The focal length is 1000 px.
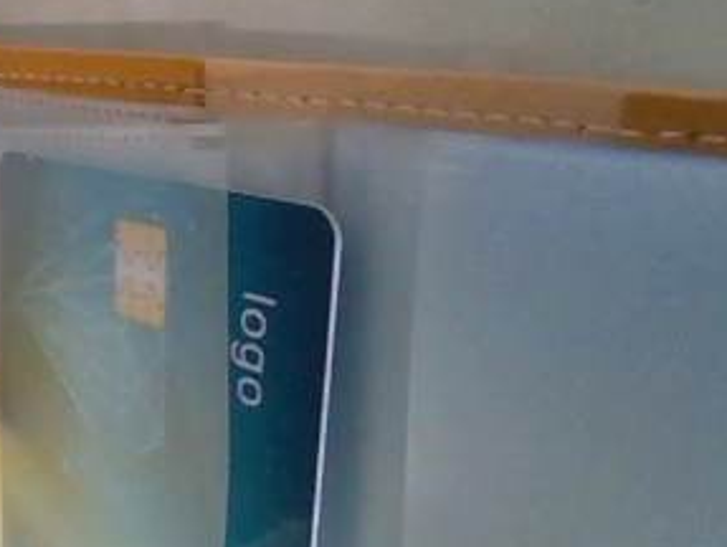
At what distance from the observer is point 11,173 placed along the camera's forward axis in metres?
0.13

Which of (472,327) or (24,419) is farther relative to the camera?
(24,419)

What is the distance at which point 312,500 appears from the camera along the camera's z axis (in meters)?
0.10

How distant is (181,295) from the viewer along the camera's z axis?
0.11 metres

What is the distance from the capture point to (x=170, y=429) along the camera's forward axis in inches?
4.35

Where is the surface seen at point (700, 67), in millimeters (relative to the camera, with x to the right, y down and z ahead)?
(26, -16, 83)

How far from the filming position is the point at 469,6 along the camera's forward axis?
92mm

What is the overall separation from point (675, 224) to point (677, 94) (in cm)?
1.1

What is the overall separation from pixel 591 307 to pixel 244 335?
0.119 feet

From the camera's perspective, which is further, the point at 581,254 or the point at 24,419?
the point at 24,419

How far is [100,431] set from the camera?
118 mm

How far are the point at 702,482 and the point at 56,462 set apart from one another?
0.08 meters

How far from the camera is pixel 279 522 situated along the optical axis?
10.3 centimetres

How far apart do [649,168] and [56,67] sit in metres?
0.07

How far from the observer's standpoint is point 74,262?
119mm

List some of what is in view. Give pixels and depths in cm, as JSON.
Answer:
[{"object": "blue-teal credit card", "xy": [155, 484], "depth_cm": 11.3}]

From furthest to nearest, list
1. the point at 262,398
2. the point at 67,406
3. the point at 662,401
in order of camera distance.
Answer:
the point at 67,406, the point at 262,398, the point at 662,401

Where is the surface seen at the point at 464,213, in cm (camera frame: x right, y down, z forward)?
(0.9, -0.5, 9.1)
